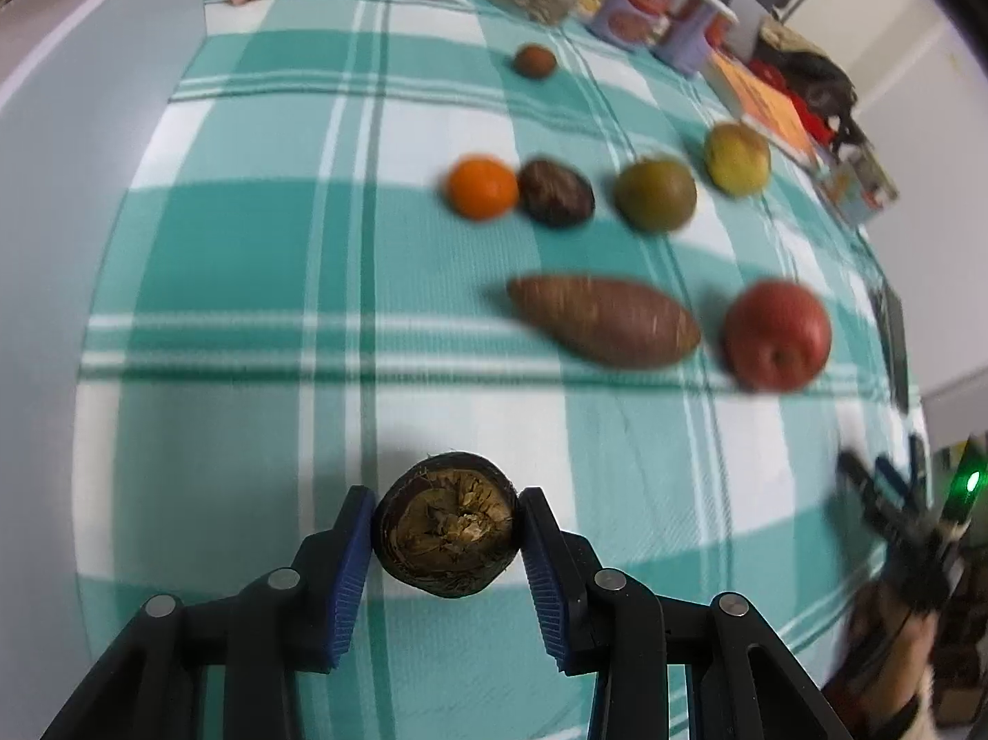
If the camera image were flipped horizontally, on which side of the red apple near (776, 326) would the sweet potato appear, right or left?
Right

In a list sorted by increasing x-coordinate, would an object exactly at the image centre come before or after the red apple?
Before

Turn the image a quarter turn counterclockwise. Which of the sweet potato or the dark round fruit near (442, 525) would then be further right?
The dark round fruit

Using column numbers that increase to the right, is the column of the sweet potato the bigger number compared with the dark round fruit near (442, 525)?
Yes

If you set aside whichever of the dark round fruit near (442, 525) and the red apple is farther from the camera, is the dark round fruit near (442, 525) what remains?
Yes

